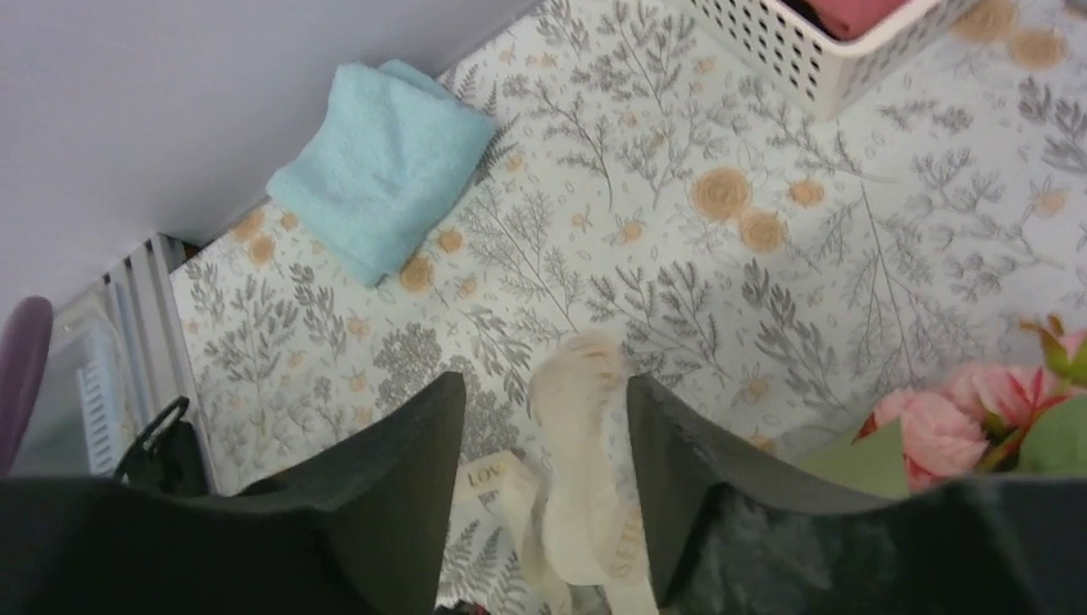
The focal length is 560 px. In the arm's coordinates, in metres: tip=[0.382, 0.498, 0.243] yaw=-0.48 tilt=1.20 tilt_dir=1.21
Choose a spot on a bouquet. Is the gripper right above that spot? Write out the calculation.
Bouquet: at (997, 422)
Where the gripper would land: (660, 444)
Error right in the image ≈ 0.160 m
Error up in the image ≈ -0.001 m
Image right, in the arm's axes = (cos(yaw), sin(yaw)) = (cos(-0.48), sin(-0.48)) = (0.887, -0.462)
Image up, in the arm's axes = (-sin(yaw), cos(yaw)) = (0.462, 0.887)
Move = error right × image right + error up × image up = 0.160 × (0.887, -0.462) + (-0.001) × (0.462, 0.887) = (0.141, -0.075) m
Goal = tip + move = (0.382, 0.498) + (0.141, -0.075) = (0.523, 0.423) m
Length of the move = √(0.141² + (-0.075)²) = 0.160 m
Lined up (within 0.02 m)? 0.160 ≥ 0.02, so no
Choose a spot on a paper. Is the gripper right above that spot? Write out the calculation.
Paper: at (862, 464)
Where the gripper would land: (660, 444)
Error right in the image ≈ 0.102 m
Error up in the image ≈ -0.018 m
Image right, in the arm's axes = (cos(yaw), sin(yaw)) = (cos(-0.48), sin(-0.48)) = (0.887, -0.462)
Image up, in the arm's axes = (-sin(yaw), cos(yaw)) = (0.462, 0.887)
Move = error right × image right + error up × image up = 0.102 × (0.887, -0.462) + (-0.018) × (0.462, 0.887) = (0.082, -0.063) m
Goal = tip + move = (0.382, 0.498) + (0.082, -0.063) = (0.464, 0.435) m
Length of the move = √(0.082² + (-0.063)²) = 0.103 m
Lined up (within 0.02 m)? 0.103 ≥ 0.02, so no
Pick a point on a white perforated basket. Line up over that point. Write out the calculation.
White perforated basket: at (824, 71)
Where the gripper would land: (660, 444)
Error right in the image ≈ 0.121 m
Error up in the image ≈ 0.210 m
Image right, in the arm's axes = (cos(yaw), sin(yaw)) = (cos(-0.48), sin(-0.48)) = (0.887, -0.462)
Image up, in the arm's axes = (-sin(yaw), cos(yaw)) = (0.462, 0.887)
Move = error right × image right + error up × image up = 0.121 × (0.887, -0.462) + 0.210 × (0.462, 0.887) = (0.204, 0.130) m
Goal = tip + move = (0.382, 0.498) + (0.204, 0.130) = (0.586, 0.628) m
Length of the move = √(0.204² + 0.130²) = 0.242 m
Lined up to begin with (within 0.02 m)? 0.242 ≥ 0.02, so no
